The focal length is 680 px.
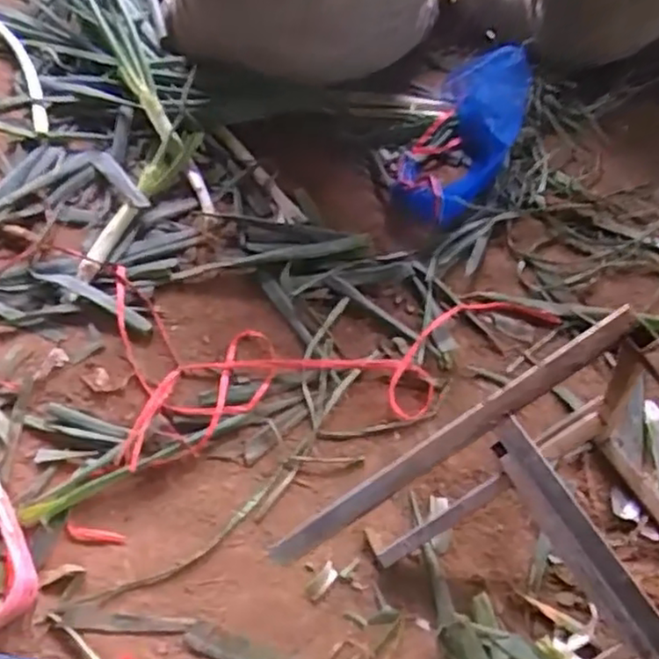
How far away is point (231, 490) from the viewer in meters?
1.140

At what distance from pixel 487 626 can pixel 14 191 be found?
1.248 meters

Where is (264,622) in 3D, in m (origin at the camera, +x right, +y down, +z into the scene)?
(-0.099, 0.447, 1.040)

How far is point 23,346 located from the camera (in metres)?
1.260

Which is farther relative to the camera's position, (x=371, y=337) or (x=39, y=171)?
(x=39, y=171)

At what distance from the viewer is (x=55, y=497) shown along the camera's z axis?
3.657 ft

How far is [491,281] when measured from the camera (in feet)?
4.380

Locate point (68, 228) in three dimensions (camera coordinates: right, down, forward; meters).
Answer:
(-0.547, -0.212, 1.425)

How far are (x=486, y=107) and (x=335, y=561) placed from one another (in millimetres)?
1063

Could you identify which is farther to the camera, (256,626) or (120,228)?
(120,228)

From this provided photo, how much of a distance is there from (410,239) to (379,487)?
71.7 cm

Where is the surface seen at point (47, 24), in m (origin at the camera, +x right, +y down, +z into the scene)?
(-0.656, -0.709, 1.582)

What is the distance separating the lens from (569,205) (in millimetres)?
1442

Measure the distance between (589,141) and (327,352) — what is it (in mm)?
834

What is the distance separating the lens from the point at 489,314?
4.290ft

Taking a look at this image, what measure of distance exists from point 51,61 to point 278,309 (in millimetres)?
851

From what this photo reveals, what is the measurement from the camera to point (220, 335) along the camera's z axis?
4.224 ft

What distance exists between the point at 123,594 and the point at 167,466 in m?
0.211

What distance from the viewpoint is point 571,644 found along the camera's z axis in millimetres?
1032

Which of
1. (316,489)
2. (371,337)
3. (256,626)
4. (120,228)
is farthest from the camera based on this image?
(120,228)

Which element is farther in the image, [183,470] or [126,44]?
[126,44]

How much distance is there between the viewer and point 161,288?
51.48 inches

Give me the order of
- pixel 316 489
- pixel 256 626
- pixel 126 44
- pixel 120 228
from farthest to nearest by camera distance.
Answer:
pixel 126 44
pixel 120 228
pixel 316 489
pixel 256 626
